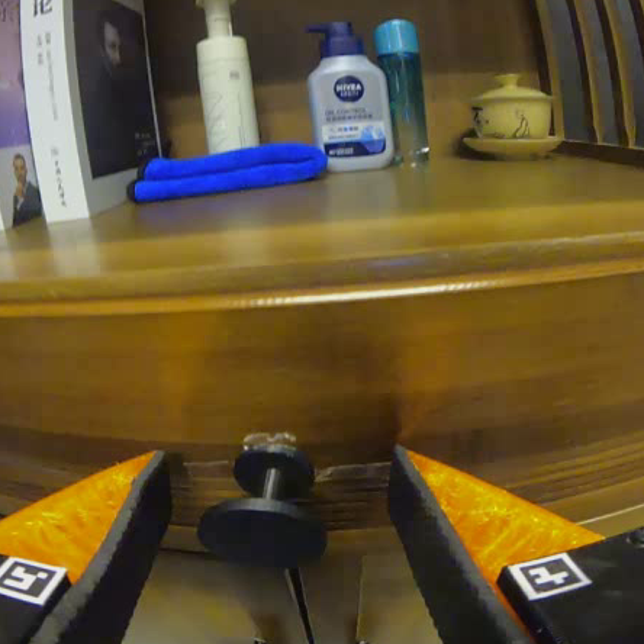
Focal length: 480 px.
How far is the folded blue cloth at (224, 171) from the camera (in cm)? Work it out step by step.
Real size ≈ 13.3 cm
Edge pixels: (135, 183), (326, 158)
Apparent size = √((326 − 135)² + (183 − 158)²) = 193 px
Distance from the camera = focal length × real size / apparent size = 480 × 13.3 / 193 = 33.1 cm
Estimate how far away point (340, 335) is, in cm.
13.0
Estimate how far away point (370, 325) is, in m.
0.129
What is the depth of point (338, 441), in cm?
14.1
